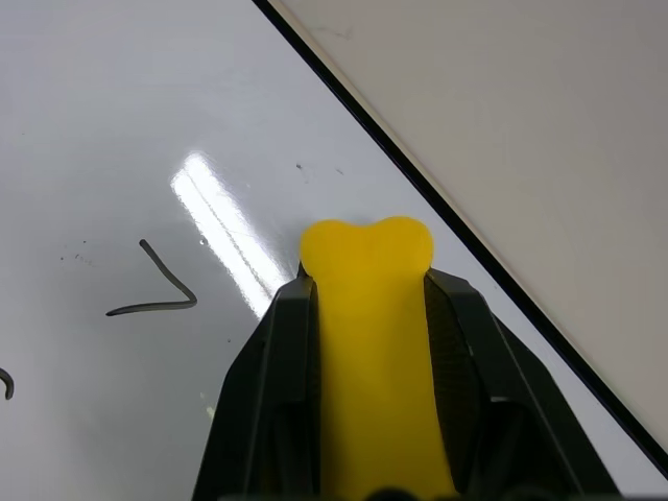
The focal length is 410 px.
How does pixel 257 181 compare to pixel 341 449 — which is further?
pixel 257 181

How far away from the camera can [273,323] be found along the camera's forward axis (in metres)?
0.07

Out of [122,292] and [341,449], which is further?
[122,292]

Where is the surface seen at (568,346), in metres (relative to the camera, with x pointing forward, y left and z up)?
(0.114, -0.067, -0.027)

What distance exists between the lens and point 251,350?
7.1cm

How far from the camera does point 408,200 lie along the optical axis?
124 millimetres

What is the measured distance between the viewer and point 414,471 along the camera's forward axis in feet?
0.26

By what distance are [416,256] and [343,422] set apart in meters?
0.04

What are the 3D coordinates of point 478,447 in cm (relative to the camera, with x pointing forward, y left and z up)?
(6.6, -2.4, -3.2)

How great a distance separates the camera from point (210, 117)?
0.422 ft

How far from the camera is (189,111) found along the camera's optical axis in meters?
0.13

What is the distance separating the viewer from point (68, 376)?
0.357ft

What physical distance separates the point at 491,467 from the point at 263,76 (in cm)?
12.1

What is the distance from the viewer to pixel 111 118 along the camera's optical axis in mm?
127

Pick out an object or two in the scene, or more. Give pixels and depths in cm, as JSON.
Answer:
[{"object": "eraser", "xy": [366, 260], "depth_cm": 9.7}]

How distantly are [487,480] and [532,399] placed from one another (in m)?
0.02

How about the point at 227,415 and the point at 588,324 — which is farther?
the point at 588,324

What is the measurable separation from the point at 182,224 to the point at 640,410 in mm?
138
